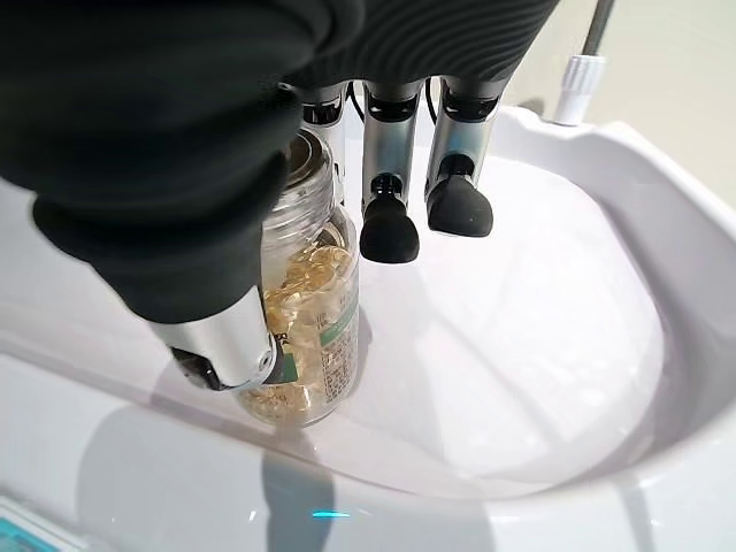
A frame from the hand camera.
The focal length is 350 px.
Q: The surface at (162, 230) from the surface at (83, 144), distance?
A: About 13 millimetres
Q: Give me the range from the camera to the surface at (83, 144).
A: About 41 millimetres
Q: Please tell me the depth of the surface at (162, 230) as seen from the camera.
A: About 50 millimetres
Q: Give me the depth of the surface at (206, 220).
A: About 52 millimetres
